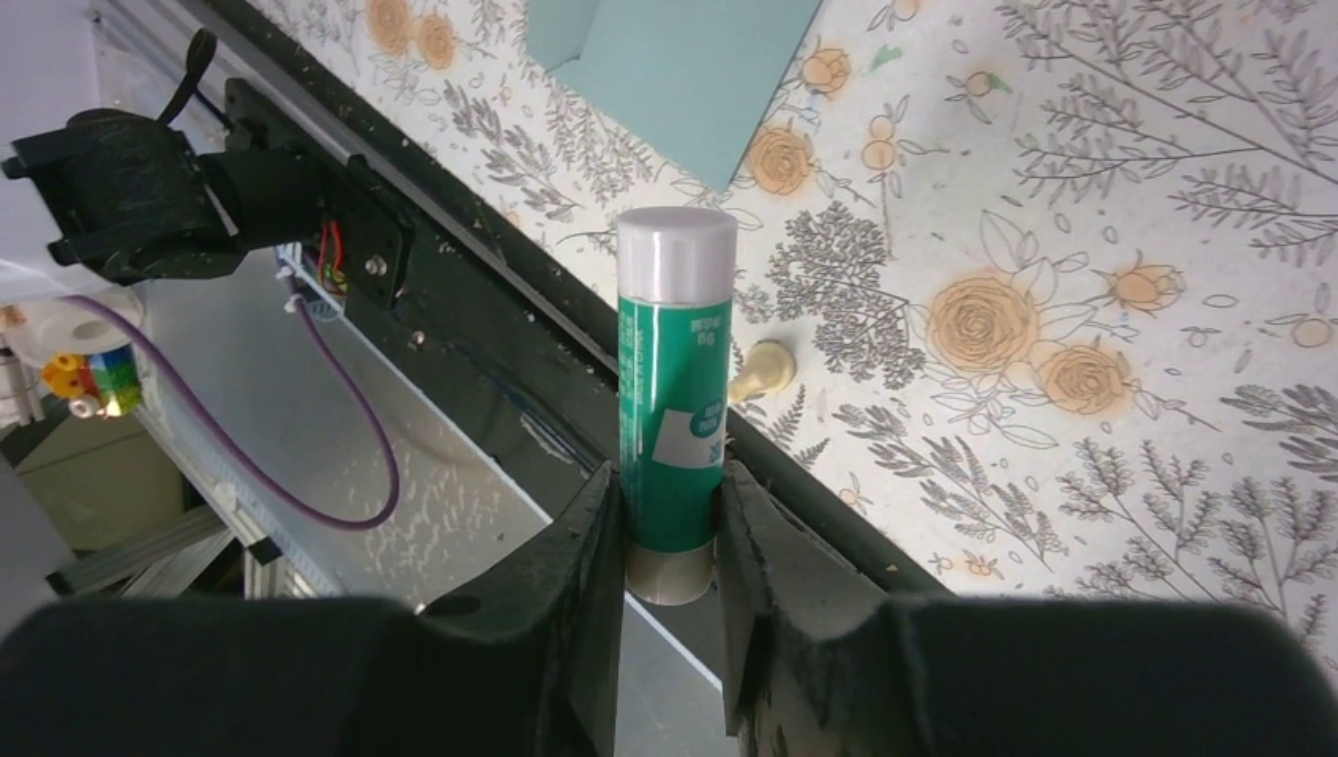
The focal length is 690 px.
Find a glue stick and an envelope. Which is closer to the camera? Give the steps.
Glue stick: pixel (676, 240), depth ≈ 10.3 cm
Envelope: pixel (676, 63), depth ≈ 29.5 cm
Compare the depths: 10.3 < 29.5
Answer: glue stick
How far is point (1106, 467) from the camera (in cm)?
26.0
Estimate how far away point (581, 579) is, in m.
0.084
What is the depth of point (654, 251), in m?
0.104
